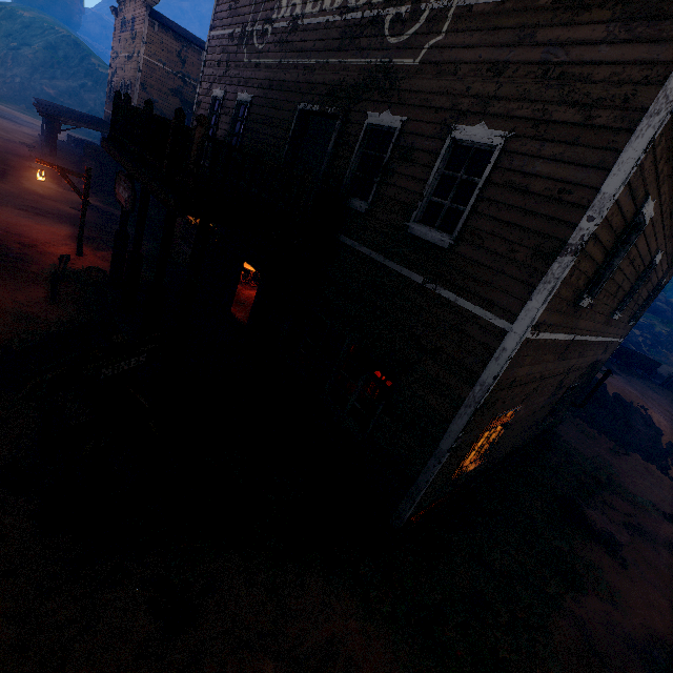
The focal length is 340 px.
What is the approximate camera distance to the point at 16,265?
10977 mm

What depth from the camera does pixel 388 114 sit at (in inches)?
243

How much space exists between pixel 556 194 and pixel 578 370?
752 centimetres

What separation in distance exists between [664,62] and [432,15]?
3.64 meters

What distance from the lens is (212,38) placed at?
11570mm

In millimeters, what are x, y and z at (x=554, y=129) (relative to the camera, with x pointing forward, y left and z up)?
(4316, -2799, 2651)

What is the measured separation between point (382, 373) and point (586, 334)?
5.01 m

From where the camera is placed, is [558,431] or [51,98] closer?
[558,431]

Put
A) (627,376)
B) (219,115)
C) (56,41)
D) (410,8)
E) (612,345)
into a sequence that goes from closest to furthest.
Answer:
(410,8)
(219,115)
(612,345)
(627,376)
(56,41)

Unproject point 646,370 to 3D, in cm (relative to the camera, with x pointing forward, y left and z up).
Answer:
(2655, -2443, -270)

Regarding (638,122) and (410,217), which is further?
(410,217)

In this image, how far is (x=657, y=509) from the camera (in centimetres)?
1259

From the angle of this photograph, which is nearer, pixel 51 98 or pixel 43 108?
pixel 43 108

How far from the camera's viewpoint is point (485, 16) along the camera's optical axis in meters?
4.97

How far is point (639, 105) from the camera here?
3.73m

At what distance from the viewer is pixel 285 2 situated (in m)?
8.58

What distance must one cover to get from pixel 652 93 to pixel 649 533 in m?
13.5

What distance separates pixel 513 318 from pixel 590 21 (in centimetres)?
365

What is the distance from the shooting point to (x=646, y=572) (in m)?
9.16

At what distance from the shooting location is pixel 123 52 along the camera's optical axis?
24469 millimetres

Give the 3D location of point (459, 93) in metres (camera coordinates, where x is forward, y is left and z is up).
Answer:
(5.23, -1.90, 3.78)

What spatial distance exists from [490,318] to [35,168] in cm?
2955

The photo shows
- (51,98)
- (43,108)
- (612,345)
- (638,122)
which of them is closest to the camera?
(638,122)
